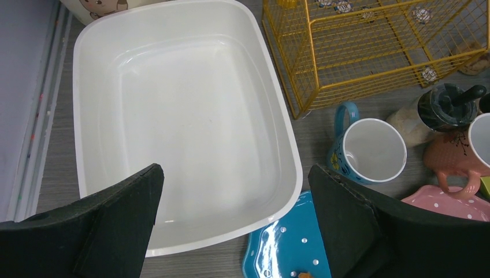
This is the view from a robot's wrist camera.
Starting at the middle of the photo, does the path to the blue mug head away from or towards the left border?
away from

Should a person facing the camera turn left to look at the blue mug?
yes

